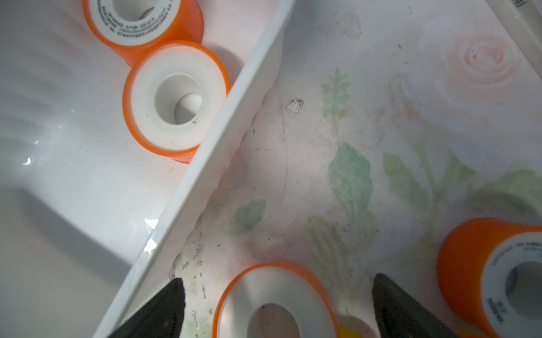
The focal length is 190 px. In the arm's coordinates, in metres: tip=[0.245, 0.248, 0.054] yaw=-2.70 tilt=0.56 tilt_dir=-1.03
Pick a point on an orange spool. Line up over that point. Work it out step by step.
Orange spool: at (490, 255)
Going straight down, the gripper lands at: (278, 256)
Error right in the image ≈ 0.124 m
Error up in the image ≈ 0.010 m
Image right, in the arm's axes = (cos(yaw), sin(yaw)) = (cos(-2.70), sin(-2.70)) = (-0.904, -0.427)
Image up, in the arm's axes = (-sin(yaw), cos(yaw)) = (0.427, -0.904)
Move = error right × image right + error up × image up = 0.124 × (-0.904, -0.427) + 0.010 × (0.427, -0.904) = (-0.108, -0.062) m
Target = tip + move = (0.245, 0.248) + (-0.108, -0.062) = (0.137, 0.186) m
Distance to move = √((-0.108)² + (-0.062)²) = 0.125 m
Lined up before moving (within 0.02 m)? 0.125 ≥ 0.02, so no
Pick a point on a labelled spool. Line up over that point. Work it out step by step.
Labelled spool: at (132, 25)
Going straight down, the gripper lands at: (278, 256)
Error right in the image ≈ -0.097 m
Error up in the image ≈ 0.144 m
Image right, in the arm's axes = (cos(yaw), sin(yaw)) = (cos(-2.70), sin(-2.70)) = (-0.904, -0.427)
Image up, in the arm's axes = (-sin(yaw), cos(yaw)) = (0.427, -0.904)
Move = error right × image right + error up × image up = -0.097 × (-0.904, -0.427) + 0.144 × (0.427, -0.904) = (0.149, -0.089) m
Target = tip + move = (0.245, 0.248) + (0.149, -0.089) = (0.394, 0.159) m
Distance to move = √(0.149² + (-0.089)²) = 0.174 m
Lined up before moving (within 0.02 m)? 0.174 ≥ 0.02, so no
